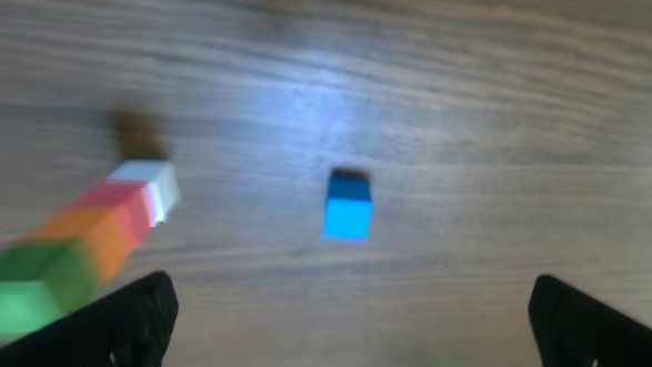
Along where the gripper points, the separation between its tips and the small blue plastic cube at (349, 201) is 0.10 m.
The lateral move that lines the hand up with the orange cube at (92, 225) is 0.12 m left.
In the left-right direction, the green cube at (48, 278) is displaced from the claw by 0.11 m left.
Moving straight along its axis, the tool tip reaches the level of the orange cube at (92, 225) after 0.05 m.
